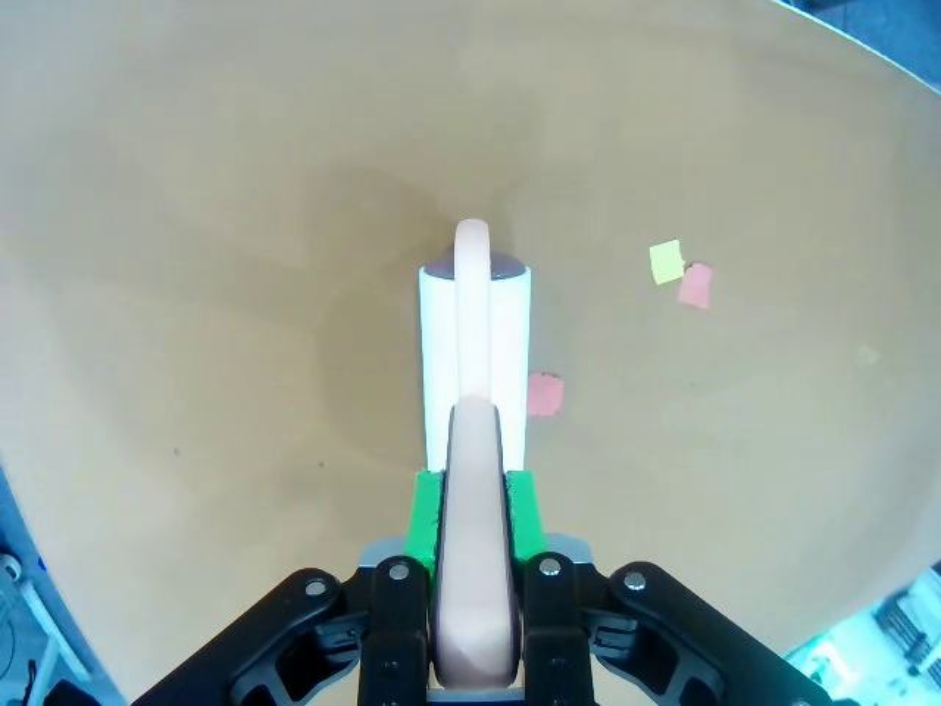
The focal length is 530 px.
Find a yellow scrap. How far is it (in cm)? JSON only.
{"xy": [668, 261], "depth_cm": 25.5}
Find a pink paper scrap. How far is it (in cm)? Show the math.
Position in the image: (544, 393)
Edges: (544, 416), (547, 373)
Apparent size = √((547 - 544)² + (416 - 373)²) = 43 px
True size ≈ 2.2 cm
Distance = focal length · true size / apparent size = 530 · 2.2 / 43 = 27.1 cm
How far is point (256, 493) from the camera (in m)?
0.250
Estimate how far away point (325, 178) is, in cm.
20.6
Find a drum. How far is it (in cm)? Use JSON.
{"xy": [438, 353], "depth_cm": 19.6}
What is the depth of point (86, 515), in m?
0.231
